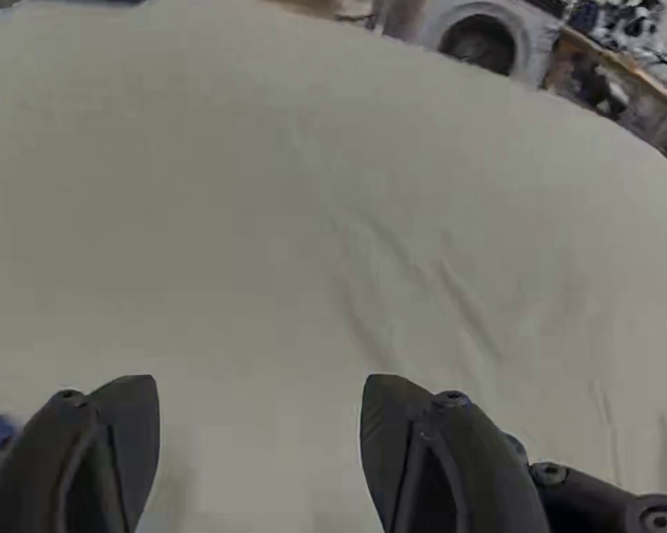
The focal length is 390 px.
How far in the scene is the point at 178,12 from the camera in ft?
1.957

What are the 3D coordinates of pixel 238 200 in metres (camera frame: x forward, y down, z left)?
(0.340, -0.058, 0.085)

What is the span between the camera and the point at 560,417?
1.032 feet

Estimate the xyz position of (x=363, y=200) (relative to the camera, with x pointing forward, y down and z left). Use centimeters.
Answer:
(40.2, -6.8, -3.1)

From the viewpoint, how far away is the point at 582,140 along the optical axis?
81.4 cm

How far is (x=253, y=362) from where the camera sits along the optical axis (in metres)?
0.257

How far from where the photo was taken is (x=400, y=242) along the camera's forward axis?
0.380 m

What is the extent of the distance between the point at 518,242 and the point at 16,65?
0.688 meters

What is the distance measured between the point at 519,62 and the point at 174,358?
1731 millimetres

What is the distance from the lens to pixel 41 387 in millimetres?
188

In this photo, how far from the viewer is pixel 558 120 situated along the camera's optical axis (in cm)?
84.6

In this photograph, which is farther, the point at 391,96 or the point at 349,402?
the point at 391,96

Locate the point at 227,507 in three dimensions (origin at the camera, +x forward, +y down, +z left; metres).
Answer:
(0.196, 0.141, 0.053)

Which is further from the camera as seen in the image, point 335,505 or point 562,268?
point 562,268

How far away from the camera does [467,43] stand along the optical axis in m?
1.372

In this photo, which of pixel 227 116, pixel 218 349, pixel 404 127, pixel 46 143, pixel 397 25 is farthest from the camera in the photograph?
pixel 397 25

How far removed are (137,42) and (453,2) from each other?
1.249m

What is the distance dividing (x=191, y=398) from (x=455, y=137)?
52.8 cm

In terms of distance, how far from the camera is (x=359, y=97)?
22.06 inches

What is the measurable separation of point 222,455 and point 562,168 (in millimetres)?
716

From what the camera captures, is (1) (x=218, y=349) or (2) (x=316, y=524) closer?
(2) (x=316, y=524)

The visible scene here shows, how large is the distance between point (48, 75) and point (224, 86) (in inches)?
9.39

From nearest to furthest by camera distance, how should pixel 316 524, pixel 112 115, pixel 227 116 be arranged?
1. pixel 316 524
2. pixel 112 115
3. pixel 227 116
